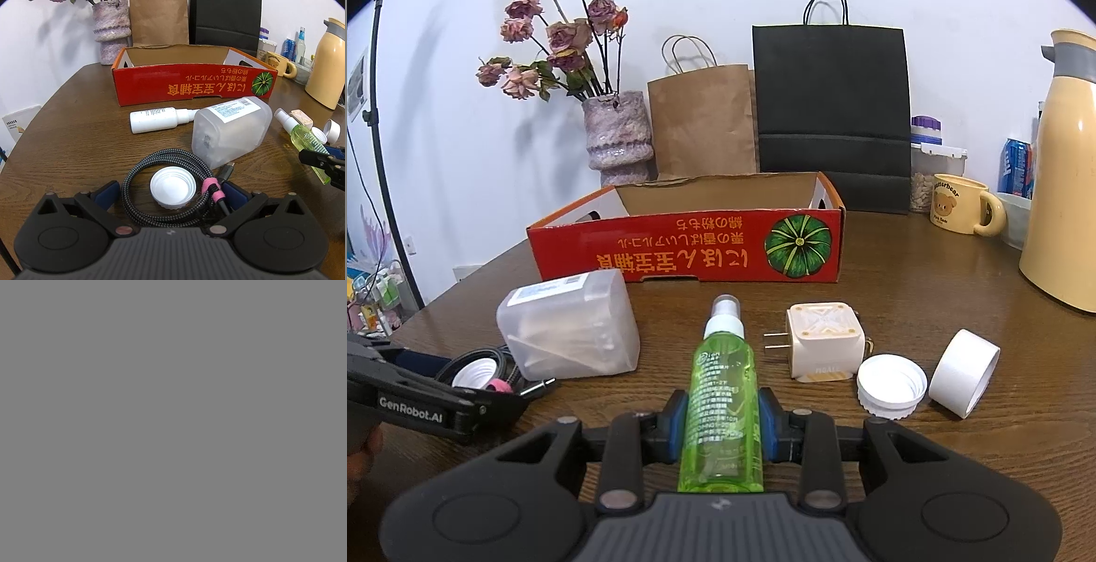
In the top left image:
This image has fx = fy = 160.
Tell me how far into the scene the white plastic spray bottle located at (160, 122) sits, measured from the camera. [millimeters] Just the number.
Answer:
205
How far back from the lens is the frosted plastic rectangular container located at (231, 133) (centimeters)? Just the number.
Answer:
13.7
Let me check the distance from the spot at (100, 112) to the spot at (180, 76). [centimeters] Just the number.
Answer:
15.0
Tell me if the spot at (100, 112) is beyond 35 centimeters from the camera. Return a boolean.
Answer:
False
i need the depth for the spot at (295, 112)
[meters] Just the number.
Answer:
0.213
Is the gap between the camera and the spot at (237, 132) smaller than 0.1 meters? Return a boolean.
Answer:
False
